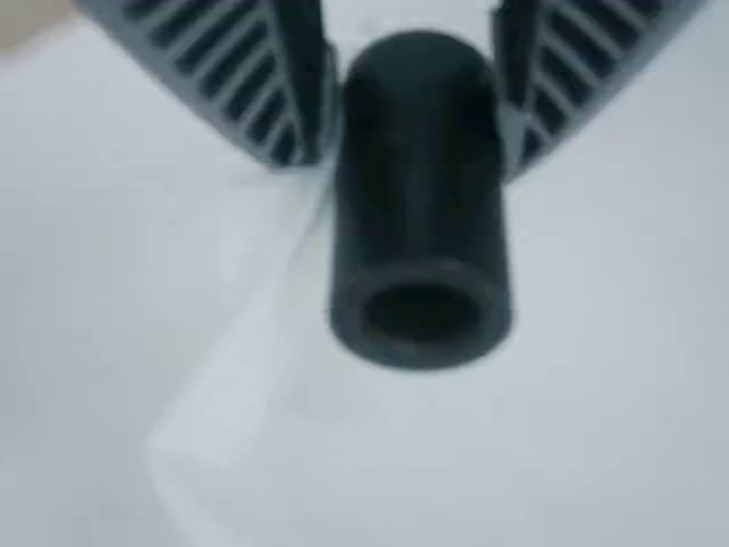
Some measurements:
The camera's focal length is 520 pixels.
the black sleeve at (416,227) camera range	0.08 metres
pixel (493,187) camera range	0.09 metres
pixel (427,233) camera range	0.08 metres
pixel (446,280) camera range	0.08 metres
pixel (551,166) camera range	0.21 metres
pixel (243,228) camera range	0.20 metres
